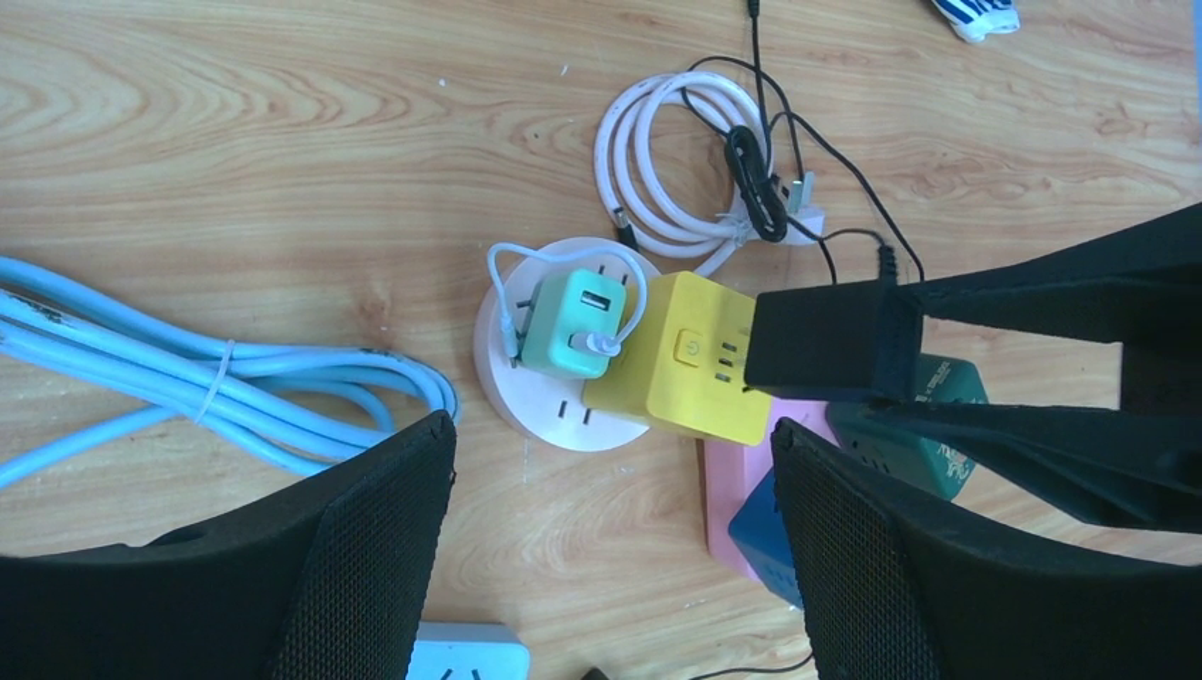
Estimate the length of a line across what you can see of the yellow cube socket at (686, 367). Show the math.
Physical size ≈ 6.0 cm
Edges: (669, 427), (712, 282)
Size in pixels = √((712 - 669)² + (427 - 282)²) = 151 px
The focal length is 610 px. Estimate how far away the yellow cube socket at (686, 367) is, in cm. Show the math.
Distance from the camera = focal length · physical size / size in pixels = 610 · 6.0 / 151 = 24.2 cm
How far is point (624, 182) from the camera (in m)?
0.320
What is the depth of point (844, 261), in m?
0.396
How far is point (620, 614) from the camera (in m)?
0.320
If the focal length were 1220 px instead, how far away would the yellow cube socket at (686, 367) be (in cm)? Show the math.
Distance from the camera = focal length · physical size / size in pixels = 1220 · 6.0 / 151 = 48.5 cm
